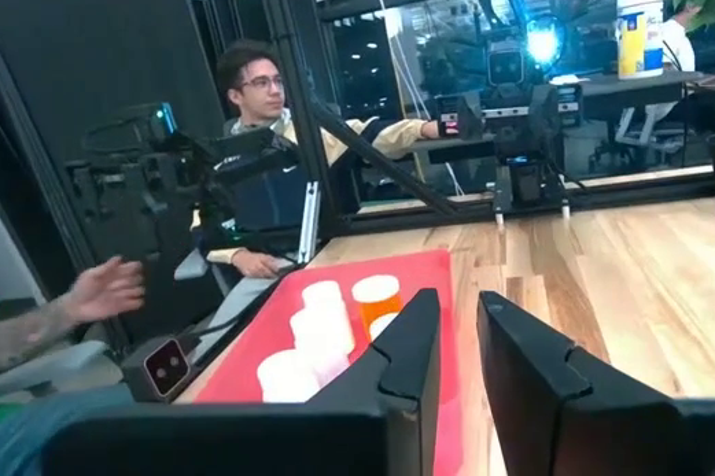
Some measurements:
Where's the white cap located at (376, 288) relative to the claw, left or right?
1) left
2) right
1)
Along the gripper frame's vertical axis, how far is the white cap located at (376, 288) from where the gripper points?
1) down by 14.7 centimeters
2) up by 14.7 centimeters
1)
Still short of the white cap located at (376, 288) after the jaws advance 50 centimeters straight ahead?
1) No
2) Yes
1)
